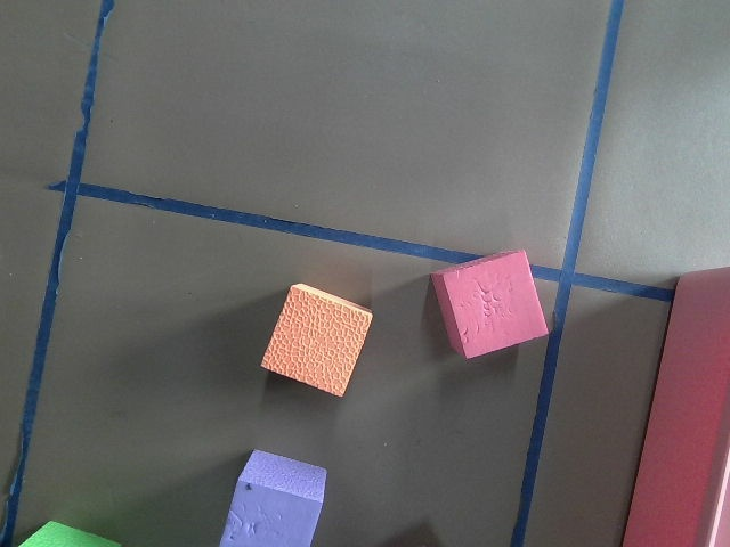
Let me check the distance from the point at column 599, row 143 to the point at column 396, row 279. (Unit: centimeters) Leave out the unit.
19.6
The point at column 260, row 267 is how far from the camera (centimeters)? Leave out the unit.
41.8
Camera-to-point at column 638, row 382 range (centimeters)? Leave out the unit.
42.3
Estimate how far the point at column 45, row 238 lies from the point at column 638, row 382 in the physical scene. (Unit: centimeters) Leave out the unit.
48.6
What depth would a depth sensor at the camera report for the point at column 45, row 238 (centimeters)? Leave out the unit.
41.5
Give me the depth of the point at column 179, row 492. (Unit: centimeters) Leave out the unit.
41.7
